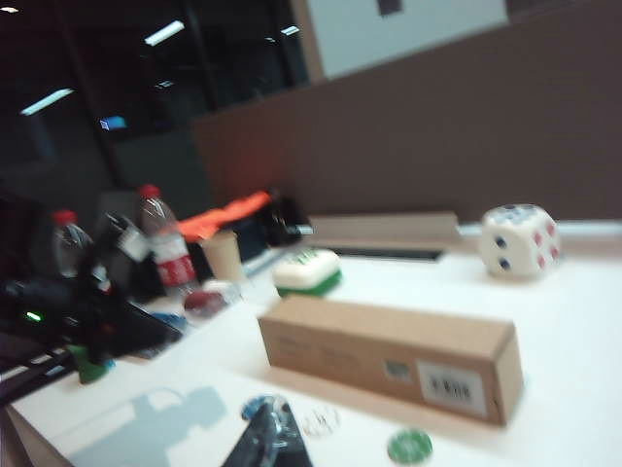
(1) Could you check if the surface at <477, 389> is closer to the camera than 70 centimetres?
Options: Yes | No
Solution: Yes
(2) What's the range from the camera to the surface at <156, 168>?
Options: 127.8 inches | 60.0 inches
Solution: 127.8 inches
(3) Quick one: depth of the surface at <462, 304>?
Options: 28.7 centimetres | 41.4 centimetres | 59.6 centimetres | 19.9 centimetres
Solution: 59.6 centimetres
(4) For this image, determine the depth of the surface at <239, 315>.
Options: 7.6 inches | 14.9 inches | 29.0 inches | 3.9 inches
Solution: 29.0 inches
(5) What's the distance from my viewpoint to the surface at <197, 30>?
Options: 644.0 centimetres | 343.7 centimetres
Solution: 343.7 centimetres
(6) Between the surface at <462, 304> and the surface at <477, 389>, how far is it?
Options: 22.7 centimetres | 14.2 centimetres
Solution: 22.7 centimetres
